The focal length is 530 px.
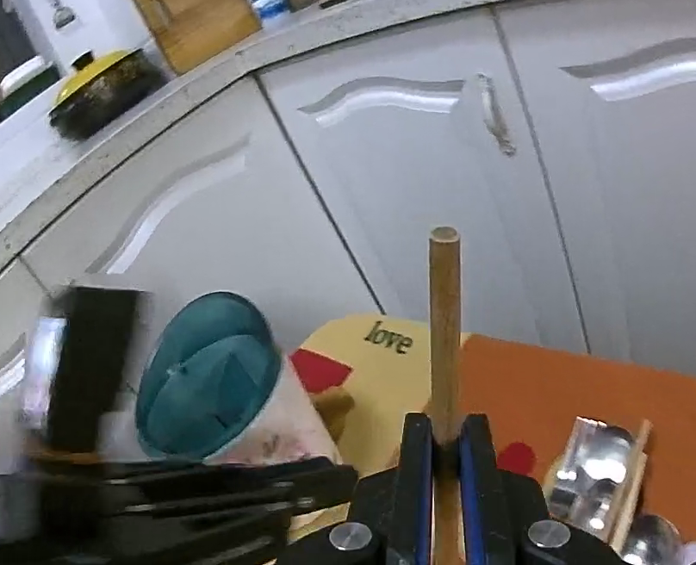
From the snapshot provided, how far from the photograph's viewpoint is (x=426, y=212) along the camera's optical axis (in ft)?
2.665

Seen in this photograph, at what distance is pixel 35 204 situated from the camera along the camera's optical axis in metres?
0.611

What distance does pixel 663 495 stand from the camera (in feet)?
0.839

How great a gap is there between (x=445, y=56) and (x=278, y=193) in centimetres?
41.8

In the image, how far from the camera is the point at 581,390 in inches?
13.58

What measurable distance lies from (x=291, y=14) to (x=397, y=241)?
0.600 meters

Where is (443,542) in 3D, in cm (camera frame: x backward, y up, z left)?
(-11.4, -6.2, -2.1)

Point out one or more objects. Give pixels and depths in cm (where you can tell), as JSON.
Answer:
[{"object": "wooden chopstick", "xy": [444, 332]}, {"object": "holder", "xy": [214, 375], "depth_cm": 38.9}]

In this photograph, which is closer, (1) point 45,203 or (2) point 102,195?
(1) point 45,203

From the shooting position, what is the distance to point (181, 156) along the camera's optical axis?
774 millimetres

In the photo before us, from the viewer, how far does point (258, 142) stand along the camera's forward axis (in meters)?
0.866

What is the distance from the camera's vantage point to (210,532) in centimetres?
15.3

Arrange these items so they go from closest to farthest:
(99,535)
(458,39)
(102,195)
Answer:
(99,535)
(458,39)
(102,195)

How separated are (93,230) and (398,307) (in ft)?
2.041

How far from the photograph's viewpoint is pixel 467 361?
42.2 centimetres

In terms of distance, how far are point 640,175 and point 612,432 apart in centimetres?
35.8

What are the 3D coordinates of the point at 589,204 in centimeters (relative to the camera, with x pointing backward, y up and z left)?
(-59.8, 9.8, -29.2)

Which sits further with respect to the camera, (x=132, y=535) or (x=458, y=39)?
(x=458, y=39)
